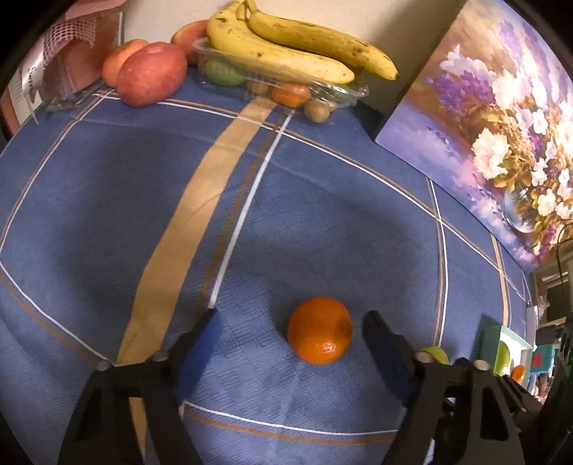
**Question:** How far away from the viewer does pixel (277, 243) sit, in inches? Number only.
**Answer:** 5.6

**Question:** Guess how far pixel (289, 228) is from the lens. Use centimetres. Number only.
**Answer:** 14.9

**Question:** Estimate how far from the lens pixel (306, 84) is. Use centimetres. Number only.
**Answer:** 16.7

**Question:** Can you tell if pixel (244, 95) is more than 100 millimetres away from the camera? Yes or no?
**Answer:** yes

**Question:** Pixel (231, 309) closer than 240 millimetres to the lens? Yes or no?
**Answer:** yes

